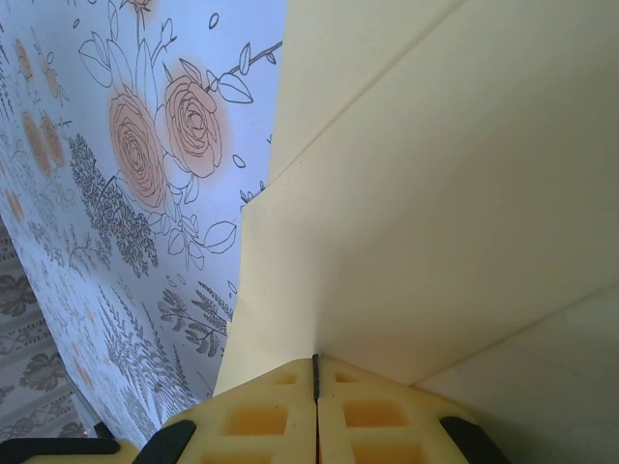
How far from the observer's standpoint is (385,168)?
0.204 ft

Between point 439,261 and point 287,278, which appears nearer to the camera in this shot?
point 439,261

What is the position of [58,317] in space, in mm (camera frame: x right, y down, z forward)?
(-289, 98, 424)

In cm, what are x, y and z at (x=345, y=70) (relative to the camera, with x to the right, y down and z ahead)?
(0.5, -2.6, 6.1)

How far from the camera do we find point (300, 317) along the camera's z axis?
0.093 m

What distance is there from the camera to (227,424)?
6.3cm

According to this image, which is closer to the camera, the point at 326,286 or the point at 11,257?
the point at 326,286

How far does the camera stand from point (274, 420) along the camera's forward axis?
7.0 centimetres

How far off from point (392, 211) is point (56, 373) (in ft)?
2.423

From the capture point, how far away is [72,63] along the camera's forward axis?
142 mm

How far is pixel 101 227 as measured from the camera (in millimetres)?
187

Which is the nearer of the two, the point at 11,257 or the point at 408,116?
the point at 408,116

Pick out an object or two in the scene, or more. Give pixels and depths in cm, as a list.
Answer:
- paper [434,194]: 5.7 cm

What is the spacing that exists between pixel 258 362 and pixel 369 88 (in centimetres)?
8.9

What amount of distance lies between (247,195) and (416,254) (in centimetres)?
4.5

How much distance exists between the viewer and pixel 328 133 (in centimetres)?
6.8

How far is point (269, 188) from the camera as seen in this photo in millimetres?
85

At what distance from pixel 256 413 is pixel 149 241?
0.324ft
